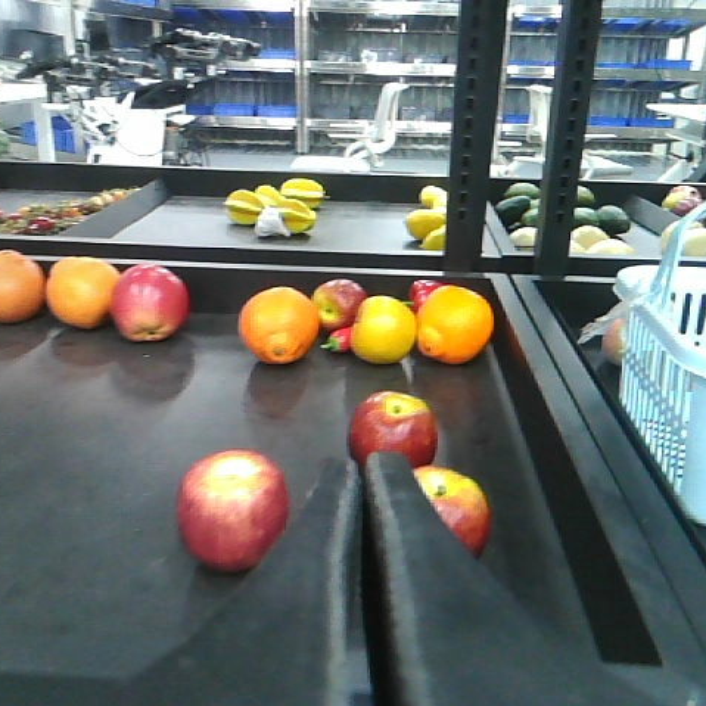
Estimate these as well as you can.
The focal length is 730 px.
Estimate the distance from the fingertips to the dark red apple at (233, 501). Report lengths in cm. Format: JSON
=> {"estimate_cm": 39.1}
